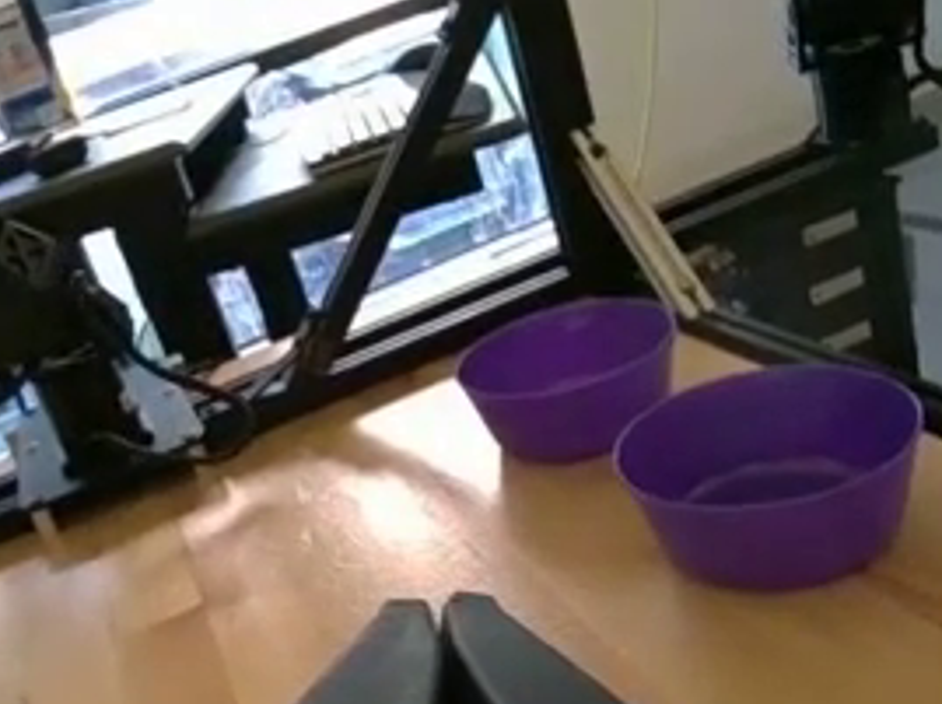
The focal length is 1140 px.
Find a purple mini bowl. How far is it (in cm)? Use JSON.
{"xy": [768, 457], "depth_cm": 51.6}
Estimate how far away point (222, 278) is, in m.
1.258
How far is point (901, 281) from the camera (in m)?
0.872
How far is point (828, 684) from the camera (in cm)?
39.6
